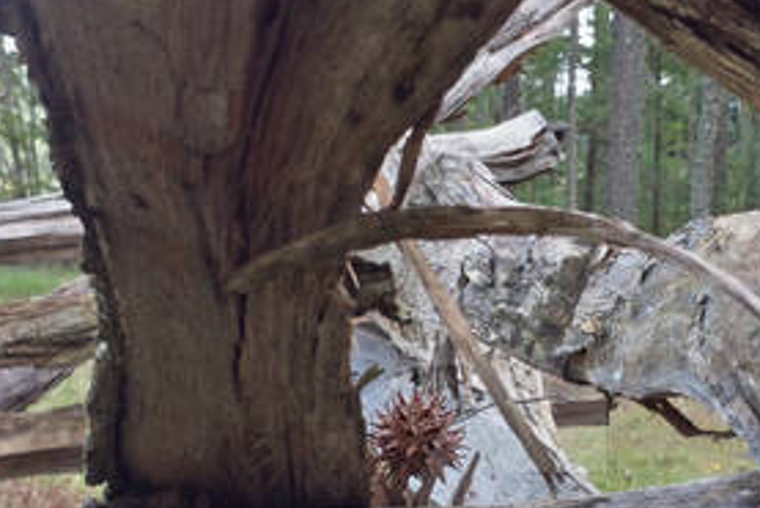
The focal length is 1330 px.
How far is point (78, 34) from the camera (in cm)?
29.8
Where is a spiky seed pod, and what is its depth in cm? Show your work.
Position in the image: (415, 440)
Edges: (382, 476), (445, 405)
Apparent span = sqrt((445 - 382)**2 + (476 - 405)**2) = 95 px
Physical span ~ 3.2 cm
Depth = focal length * physical span / apparent span = 1330 * 3.2 / 95 = 44.8 cm
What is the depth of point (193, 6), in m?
0.294
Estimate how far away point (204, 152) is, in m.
0.316
